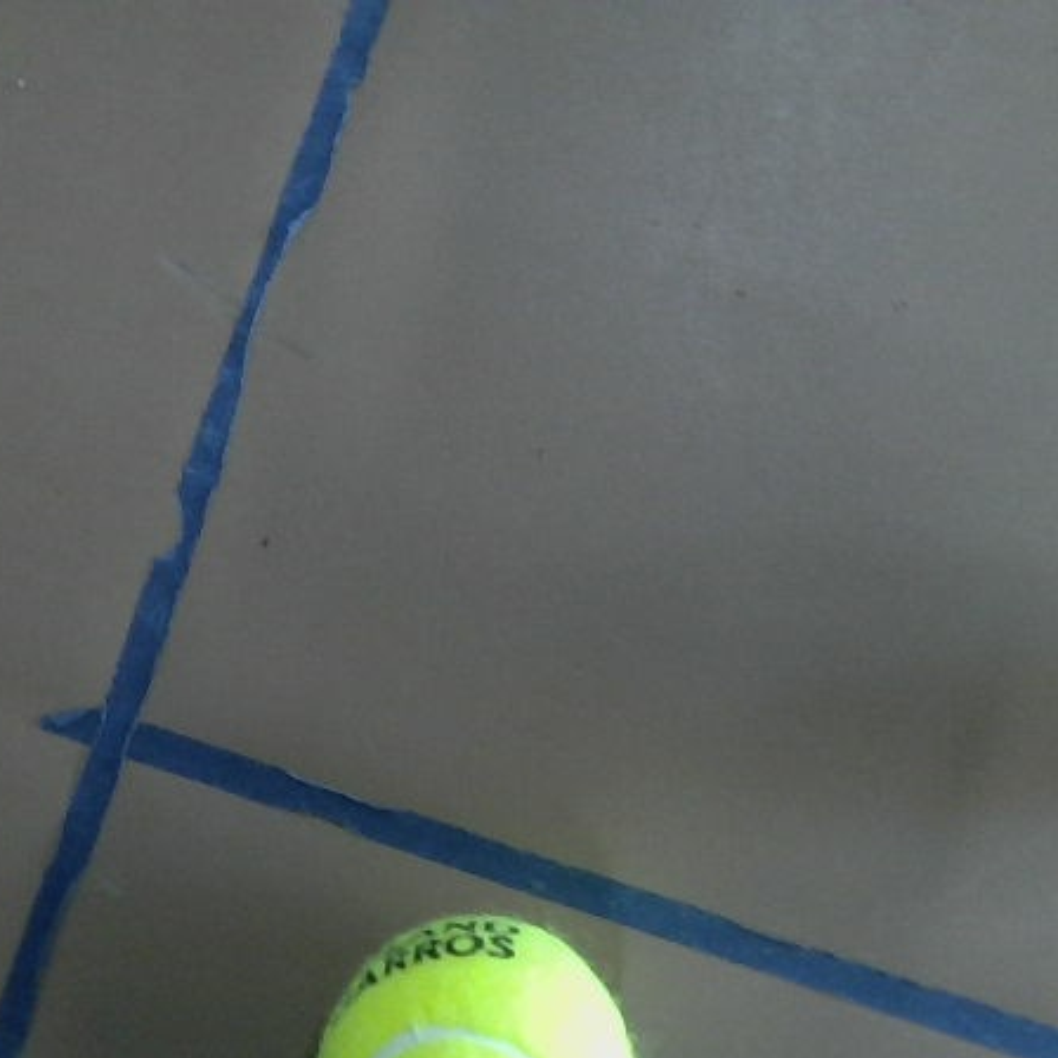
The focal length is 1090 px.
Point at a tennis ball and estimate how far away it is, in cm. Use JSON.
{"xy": [475, 1028], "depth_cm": 21.4}
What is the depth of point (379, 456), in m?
0.28
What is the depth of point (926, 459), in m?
0.28
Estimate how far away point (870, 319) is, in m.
0.28
